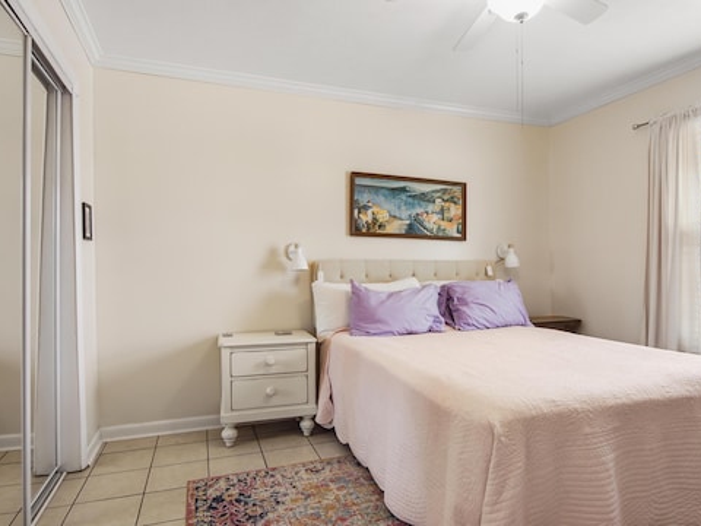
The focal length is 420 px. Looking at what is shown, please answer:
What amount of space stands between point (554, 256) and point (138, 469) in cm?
371

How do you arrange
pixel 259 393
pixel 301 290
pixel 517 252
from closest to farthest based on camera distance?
pixel 259 393 → pixel 301 290 → pixel 517 252

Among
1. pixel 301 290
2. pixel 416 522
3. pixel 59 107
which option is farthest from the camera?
pixel 301 290

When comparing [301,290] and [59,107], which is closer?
[59,107]

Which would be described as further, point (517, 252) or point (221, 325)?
point (517, 252)

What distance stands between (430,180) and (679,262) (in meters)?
1.88

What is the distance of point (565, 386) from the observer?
1.54 metres

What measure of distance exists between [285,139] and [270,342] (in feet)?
5.02

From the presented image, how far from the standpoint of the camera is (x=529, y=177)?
13.0 ft

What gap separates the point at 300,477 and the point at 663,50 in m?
3.42

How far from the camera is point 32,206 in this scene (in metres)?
1.89

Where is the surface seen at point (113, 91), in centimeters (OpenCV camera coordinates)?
(-158, -114, 289)

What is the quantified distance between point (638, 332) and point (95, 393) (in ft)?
12.6

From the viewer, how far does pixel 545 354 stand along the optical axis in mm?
2108

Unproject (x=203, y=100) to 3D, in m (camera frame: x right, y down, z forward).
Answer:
(-1.04, -1.16, 3.07)

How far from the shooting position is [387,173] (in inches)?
138

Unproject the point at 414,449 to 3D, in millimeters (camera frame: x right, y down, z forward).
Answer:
(249, 724, 1635)

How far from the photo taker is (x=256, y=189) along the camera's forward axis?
3.17 m

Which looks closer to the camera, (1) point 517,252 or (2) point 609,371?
(2) point 609,371

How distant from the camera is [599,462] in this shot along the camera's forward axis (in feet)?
4.54

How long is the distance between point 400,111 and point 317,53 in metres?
1.00

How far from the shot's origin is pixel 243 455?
2600 millimetres

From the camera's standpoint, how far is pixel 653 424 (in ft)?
4.95
